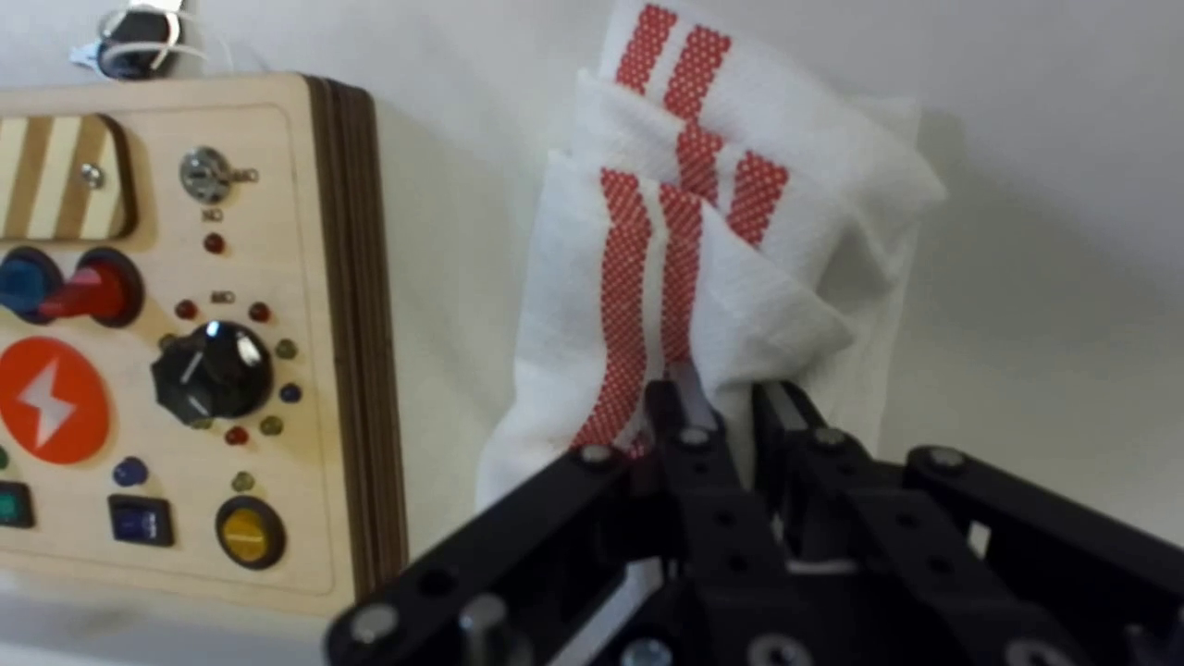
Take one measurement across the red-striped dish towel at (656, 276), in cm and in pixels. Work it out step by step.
Physical span ≈ 9.2 cm
Edges: (531, 241), (890, 343)
Apparent span = √((890 - 531)² + (343 - 241)²) = 373 px
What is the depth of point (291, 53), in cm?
20.0
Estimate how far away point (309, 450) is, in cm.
19.5
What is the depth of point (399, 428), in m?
0.217
